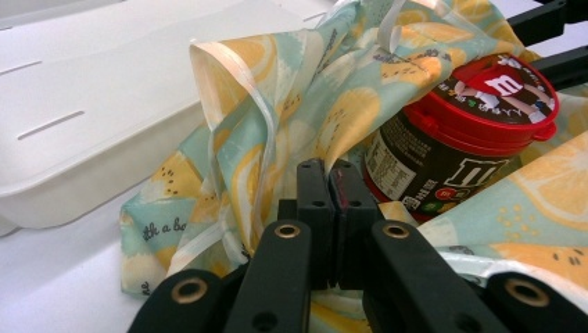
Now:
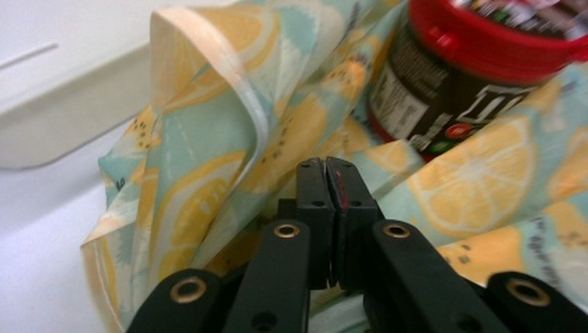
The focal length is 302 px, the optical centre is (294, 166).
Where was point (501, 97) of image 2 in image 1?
[479, 167]
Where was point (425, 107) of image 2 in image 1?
[413, 173]
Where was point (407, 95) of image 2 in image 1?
[397, 162]
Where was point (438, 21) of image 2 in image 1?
[422, 104]
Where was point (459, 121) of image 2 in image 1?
[446, 185]
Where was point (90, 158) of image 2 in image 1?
[109, 216]
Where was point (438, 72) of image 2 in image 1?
[423, 146]
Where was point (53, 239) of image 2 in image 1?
[69, 297]
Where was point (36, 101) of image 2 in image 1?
[69, 171]
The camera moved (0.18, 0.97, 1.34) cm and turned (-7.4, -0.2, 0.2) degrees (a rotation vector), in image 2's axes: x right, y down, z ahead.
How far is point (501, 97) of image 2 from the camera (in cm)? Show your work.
Match in image 1: (479, 167)
Lens distortion: small
Corrected for the turn = (479, 167) rotated by (7.4, 0.2, -0.2) degrees = (482, 127)
Parallax in y = 127 - 97 = 30 px
Pixels from centre = 127 - 166 = -39 px
Depth = (focal length * move down - pixels from centre * move ahead) / parallax = (302 * 0.97 - (-39) * 1.34) / 30 = (292.94 - (-52.26)) / 30 = 345.2 / 30 = 11.5 cm
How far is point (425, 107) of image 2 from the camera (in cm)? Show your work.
Match in image 1: (413, 173)
Lens distortion: small
Corrected for the turn = (413, 173) rotated by (7.4, 0.2, -0.2) degrees = (415, 133)
Parallax in y = 133 - 107 = 26 px
Pixels from centre = 133 - 166 = -33 px
Depth = (focal length * move down - pixels from centre * move ahead) / parallax = (302 * 0.97 - (-33) * 1.34) / 26 = (292.94 - (-44.22)) / 26 = 337.16 / 26 = 13.0 cm
